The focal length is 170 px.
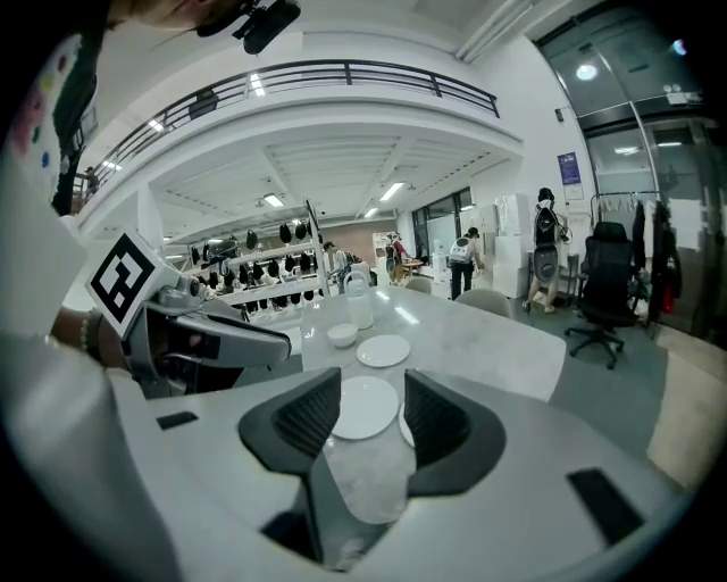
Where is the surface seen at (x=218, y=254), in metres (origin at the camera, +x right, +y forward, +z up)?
(-1.512, 1.386, 0.335)

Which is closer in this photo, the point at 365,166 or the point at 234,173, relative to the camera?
the point at 234,173

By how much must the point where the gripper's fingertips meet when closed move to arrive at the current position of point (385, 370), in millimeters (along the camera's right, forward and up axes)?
(48, 297, -153)

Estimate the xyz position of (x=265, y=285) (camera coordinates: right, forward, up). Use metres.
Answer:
(-1.373, 2.067, 0.020)

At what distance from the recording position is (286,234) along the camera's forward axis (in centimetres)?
201.7

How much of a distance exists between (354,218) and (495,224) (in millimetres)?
3647

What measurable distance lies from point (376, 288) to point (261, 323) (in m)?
1.524

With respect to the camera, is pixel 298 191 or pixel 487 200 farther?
pixel 298 191

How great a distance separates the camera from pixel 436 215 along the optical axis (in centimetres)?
461.7

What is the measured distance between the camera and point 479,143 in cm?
168.7

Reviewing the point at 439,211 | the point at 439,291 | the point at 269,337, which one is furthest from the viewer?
the point at 439,211

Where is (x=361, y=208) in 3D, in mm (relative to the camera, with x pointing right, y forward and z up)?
(-210, 4528, 2191)

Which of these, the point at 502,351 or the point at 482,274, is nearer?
the point at 502,351

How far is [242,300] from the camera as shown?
1.647m

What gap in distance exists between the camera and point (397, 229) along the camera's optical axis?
4952 millimetres

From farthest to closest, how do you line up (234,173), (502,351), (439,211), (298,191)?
(439,211), (298,191), (234,173), (502,351)

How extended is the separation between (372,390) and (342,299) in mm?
802

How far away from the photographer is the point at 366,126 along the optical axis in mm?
1413

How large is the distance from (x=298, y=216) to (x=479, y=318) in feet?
7.090

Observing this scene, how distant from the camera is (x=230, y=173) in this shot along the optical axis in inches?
75.51

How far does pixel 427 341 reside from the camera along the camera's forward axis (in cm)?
48.8

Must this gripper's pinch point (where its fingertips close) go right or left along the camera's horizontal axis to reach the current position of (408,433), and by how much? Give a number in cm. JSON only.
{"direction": "right", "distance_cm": 6.9}

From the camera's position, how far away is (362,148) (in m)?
2.205

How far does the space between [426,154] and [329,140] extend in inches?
66.97

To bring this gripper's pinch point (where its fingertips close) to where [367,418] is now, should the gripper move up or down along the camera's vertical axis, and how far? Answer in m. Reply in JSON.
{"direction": "down", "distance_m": 0.181}

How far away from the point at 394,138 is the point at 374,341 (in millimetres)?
2796

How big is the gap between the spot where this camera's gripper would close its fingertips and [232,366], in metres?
0.107
